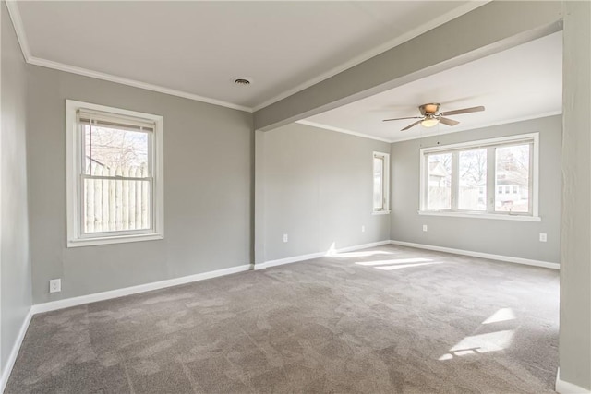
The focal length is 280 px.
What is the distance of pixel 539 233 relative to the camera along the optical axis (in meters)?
4.75

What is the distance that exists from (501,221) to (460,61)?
13.8 feet

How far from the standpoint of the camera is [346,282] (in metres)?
3.83

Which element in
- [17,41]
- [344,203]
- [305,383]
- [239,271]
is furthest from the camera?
[344,203]

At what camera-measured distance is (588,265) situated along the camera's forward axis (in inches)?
61.6

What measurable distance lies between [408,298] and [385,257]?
2.13 metres

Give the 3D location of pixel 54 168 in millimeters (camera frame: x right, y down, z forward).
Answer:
(-2496, -296, 2922)

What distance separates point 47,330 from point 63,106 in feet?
7.21

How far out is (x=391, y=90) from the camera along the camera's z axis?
358 cm

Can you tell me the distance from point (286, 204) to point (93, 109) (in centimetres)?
298

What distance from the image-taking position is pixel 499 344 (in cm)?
225

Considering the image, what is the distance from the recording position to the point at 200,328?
2531 millimetres

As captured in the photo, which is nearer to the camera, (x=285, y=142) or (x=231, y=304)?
(x=231, y=304)

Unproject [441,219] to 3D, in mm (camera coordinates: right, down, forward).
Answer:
(3127, 474, 6039)

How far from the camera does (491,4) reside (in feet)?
6.29

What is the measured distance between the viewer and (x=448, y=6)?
204 cm

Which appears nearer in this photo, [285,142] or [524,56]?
[524,56]

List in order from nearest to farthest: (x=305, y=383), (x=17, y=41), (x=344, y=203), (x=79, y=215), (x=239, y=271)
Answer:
(x=305, y=383), (x=17, y=41), (x=79, y=215), (x=239, y=271), (x=344, y=203)

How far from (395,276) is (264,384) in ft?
9.46

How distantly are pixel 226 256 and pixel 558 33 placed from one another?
437 cm

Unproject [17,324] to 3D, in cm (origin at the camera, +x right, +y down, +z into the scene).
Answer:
(-213, 98, 217)

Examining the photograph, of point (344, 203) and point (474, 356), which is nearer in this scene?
point (474, 356)

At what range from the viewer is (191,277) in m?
3.87
